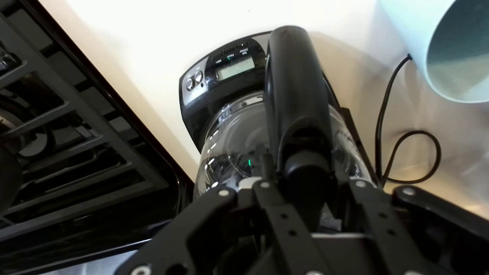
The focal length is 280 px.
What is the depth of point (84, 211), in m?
0.42
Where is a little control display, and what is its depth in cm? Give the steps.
Position in the image: (228, 71)
Edge pixels: (217, 75), (253, 61)
Size in the image = √((253 - 217)² + (75 - 61)²) = 39 px
Physical size ≈ 3.5 cm
Depth = focal length · physical size / size in the image = 280 · 3.5 / 39 = 25.1 cm
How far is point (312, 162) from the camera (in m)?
0.13
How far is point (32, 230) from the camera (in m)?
0.46
